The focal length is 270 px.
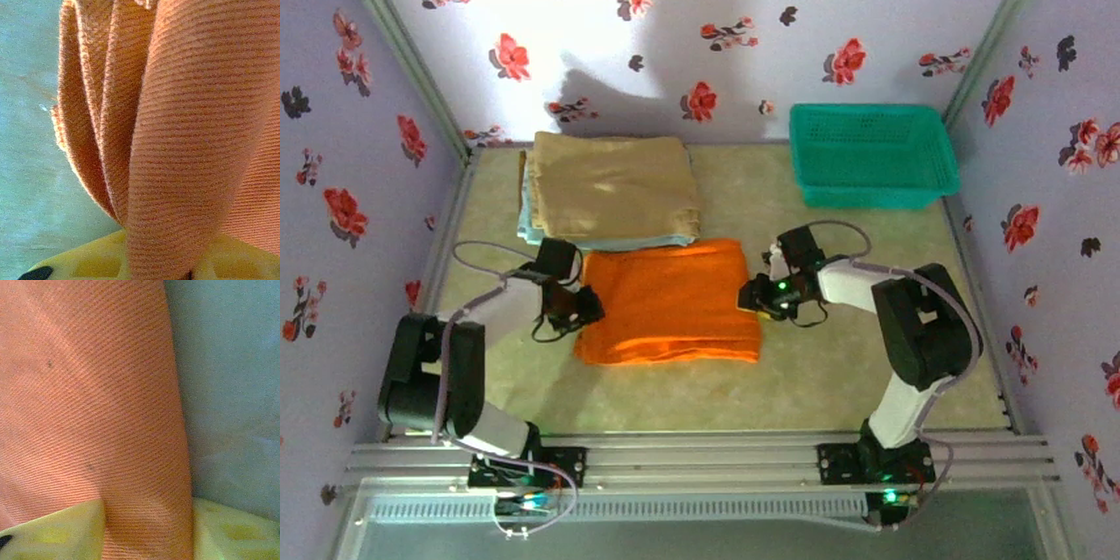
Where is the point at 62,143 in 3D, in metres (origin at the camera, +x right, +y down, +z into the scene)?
(-0.022, 0.001, 0.078)

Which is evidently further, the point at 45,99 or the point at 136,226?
the point at 45,99

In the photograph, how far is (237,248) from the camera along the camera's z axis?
70 mm

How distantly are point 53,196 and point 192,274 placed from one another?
0.05 meters

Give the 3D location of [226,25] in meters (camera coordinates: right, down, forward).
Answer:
(0.017, -0.022, 0.050)

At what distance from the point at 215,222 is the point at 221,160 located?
0.055 feet

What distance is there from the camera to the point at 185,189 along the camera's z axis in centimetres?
6.0

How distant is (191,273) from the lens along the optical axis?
6.5 centimetres

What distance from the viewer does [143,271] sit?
60 mm

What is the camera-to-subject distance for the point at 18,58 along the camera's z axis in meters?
0.08

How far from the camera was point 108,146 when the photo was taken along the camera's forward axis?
0.07 m

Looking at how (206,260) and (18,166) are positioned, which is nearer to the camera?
(206,260)

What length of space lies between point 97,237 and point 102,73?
0.200ft

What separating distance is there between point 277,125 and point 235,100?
0.112ft

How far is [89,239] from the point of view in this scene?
3.84 inches

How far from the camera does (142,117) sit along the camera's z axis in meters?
0.06

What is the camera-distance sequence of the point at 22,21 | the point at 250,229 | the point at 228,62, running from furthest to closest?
the point at 250,229 → the point at 22,21 → the point at 228,62

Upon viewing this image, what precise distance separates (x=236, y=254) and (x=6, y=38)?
0.08 metres

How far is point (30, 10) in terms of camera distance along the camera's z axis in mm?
75

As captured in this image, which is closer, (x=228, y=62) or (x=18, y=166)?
(x=228, y=62)

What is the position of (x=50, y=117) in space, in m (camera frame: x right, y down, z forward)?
(-0.027, -0.007, 0.083)

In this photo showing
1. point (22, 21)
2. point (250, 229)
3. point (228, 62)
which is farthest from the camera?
point (250, 229)
